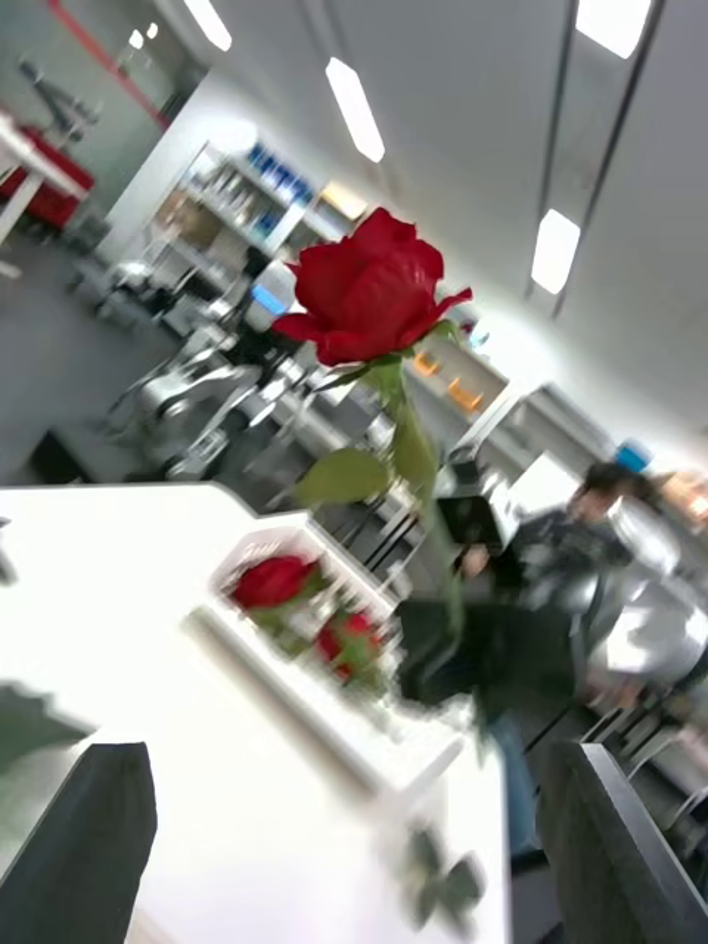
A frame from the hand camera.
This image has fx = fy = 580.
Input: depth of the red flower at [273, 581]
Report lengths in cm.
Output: It's about 74.8 cm away.
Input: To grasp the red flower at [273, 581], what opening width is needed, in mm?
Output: 62 mm wide.
